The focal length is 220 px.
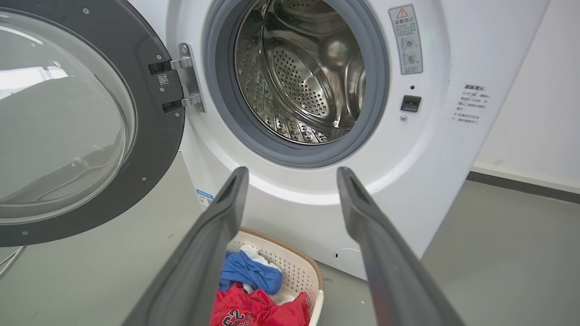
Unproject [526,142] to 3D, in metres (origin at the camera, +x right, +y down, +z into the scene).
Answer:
(0.818, -0.063, 0.728)

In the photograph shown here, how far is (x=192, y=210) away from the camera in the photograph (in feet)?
2.658

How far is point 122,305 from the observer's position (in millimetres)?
550

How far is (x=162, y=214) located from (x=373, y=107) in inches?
31.13

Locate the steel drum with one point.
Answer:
(294, 73)

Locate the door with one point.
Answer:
[154, 136]

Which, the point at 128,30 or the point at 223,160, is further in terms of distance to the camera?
the point at 223,160

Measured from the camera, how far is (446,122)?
287mm

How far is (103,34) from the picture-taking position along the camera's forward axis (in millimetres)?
332

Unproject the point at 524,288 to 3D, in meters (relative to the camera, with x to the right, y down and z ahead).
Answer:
(0.613, 0.328, 0.538)

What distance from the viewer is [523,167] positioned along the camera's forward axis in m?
0.769

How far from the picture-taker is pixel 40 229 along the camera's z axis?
1.287 feet

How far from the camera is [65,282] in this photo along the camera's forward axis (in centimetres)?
60.0

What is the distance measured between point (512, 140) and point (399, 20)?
2.643ft

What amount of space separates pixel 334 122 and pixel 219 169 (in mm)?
439

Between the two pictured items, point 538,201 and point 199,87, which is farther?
point 538,201

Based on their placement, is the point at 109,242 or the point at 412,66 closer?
the point at 412,66

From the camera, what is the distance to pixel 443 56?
262 mm

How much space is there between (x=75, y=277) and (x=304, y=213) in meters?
0.683
